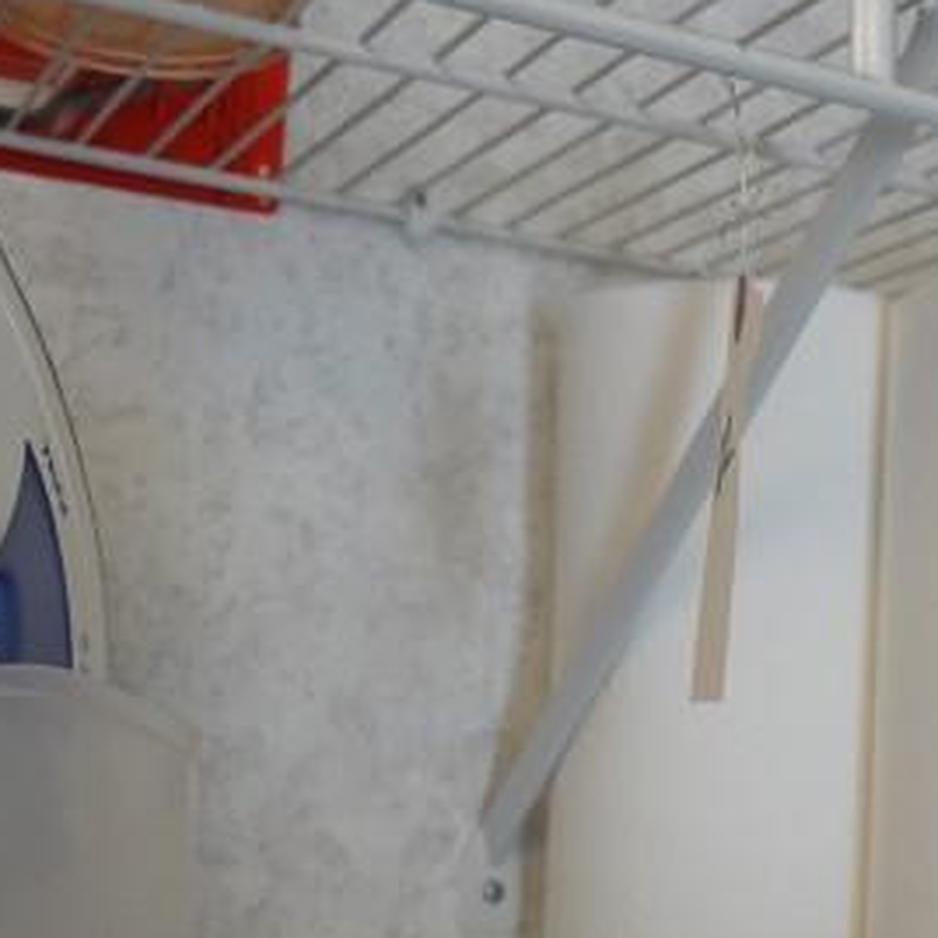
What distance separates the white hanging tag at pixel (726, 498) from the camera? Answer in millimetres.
666 mm, roughly.
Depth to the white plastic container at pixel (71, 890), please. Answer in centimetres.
About 54.9 cm.
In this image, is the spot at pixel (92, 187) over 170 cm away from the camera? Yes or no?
no
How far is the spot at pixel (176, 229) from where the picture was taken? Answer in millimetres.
Maybe 781 mm.
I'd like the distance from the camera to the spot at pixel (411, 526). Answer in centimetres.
It's roughly 83.6 cm from the lens.
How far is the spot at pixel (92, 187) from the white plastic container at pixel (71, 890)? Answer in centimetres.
Somewhere around 32.7 cm.
